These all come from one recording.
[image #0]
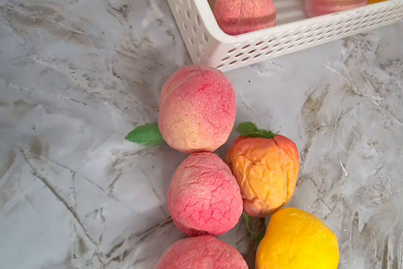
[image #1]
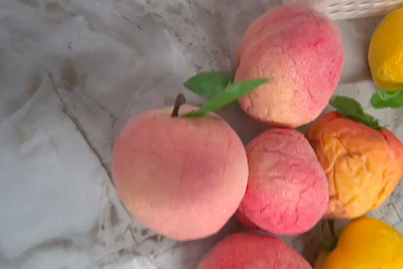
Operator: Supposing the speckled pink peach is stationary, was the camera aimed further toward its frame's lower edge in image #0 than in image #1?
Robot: no
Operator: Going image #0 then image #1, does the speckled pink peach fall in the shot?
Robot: no
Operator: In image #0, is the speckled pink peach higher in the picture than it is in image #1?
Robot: no
